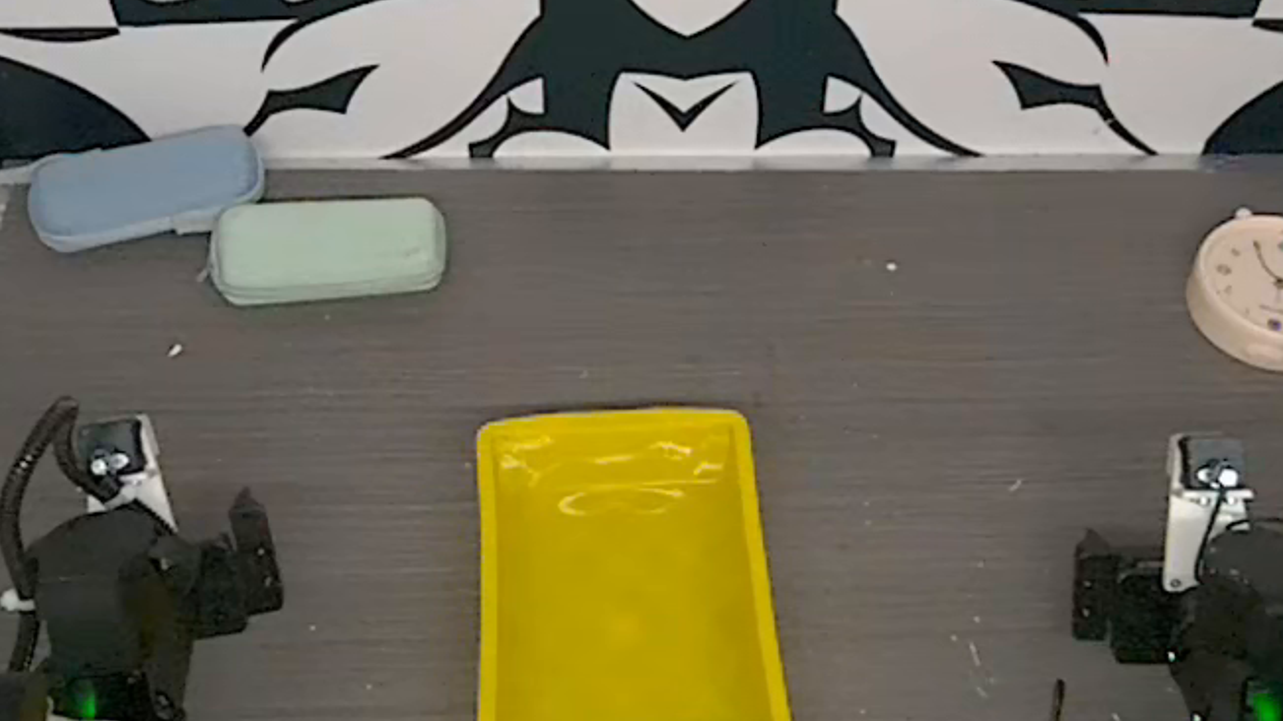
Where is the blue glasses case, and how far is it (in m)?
(75, 201), 1.181 m
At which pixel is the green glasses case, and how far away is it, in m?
(347, 243), 1.145 m
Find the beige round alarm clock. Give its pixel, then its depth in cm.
(1274, 292), 112.2 cm
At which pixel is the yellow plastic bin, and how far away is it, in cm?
(631, 645), 97.2 cm
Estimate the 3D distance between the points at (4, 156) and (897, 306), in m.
0.759
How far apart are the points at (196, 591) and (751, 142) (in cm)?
62.4
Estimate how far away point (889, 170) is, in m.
1.269
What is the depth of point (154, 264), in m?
1.167
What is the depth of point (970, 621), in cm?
97.5
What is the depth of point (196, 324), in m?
1.148
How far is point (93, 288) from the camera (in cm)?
118.8
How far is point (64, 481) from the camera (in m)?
0.798
